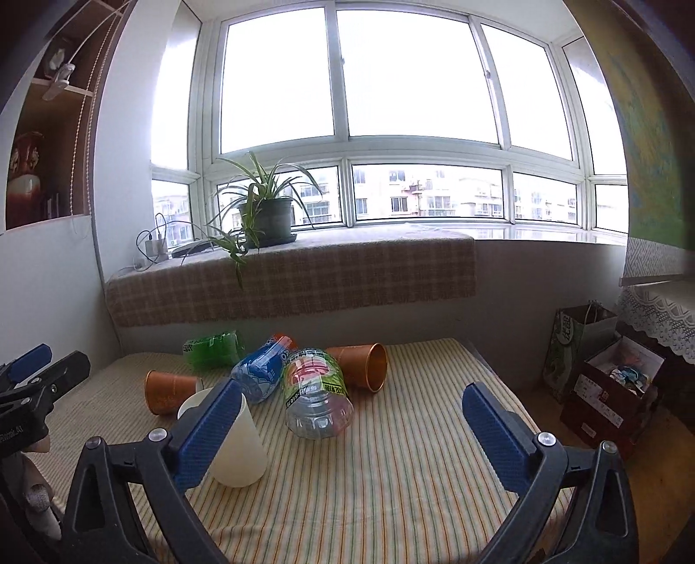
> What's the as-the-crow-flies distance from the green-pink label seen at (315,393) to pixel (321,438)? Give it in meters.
0.074 m
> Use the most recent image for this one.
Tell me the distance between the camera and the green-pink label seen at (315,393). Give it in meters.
0.277 m
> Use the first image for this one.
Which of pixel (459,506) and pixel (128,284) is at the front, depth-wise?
pixel (459,506)
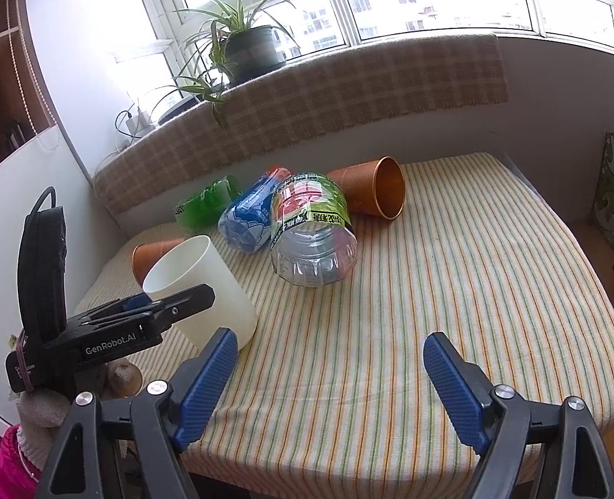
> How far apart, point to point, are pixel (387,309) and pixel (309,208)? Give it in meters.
0.114 m
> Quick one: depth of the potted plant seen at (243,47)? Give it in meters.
0.478 m
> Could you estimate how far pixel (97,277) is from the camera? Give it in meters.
0.566 m
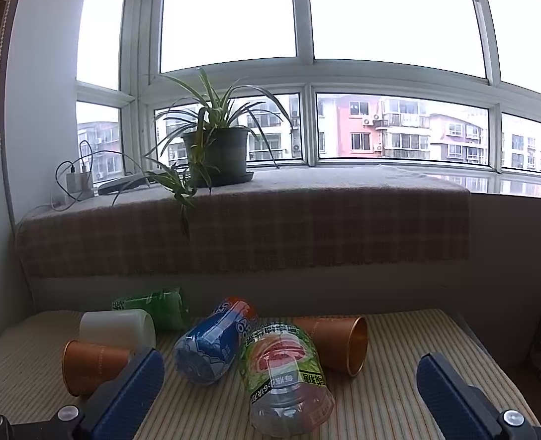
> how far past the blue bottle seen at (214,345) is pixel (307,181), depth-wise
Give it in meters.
0.247 m
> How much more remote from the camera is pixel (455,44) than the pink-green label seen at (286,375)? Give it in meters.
0.933 m
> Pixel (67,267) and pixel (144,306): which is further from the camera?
pixel (67,267)
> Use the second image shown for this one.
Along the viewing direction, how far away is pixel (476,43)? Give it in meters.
0.309 m
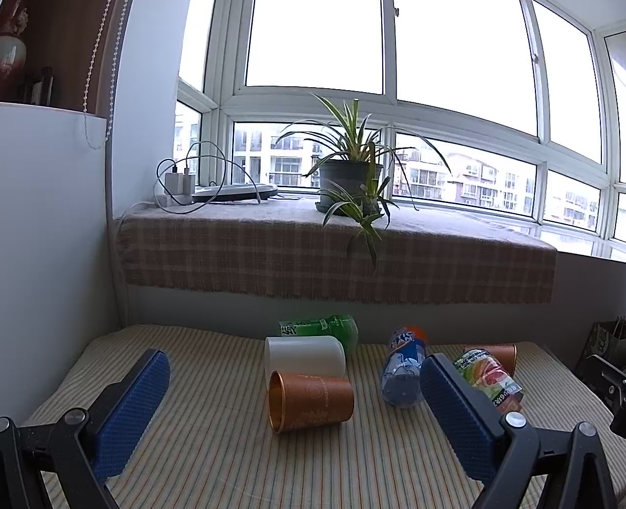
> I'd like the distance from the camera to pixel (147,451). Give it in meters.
0.225 m
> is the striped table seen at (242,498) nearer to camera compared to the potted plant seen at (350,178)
yes
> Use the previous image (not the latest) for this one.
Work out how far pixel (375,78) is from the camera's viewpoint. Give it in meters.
1.193 m
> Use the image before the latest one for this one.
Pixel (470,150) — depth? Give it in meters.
1.304 m
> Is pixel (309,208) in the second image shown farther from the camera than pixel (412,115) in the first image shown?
no
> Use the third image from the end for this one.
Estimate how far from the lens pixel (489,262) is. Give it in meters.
0.227 m
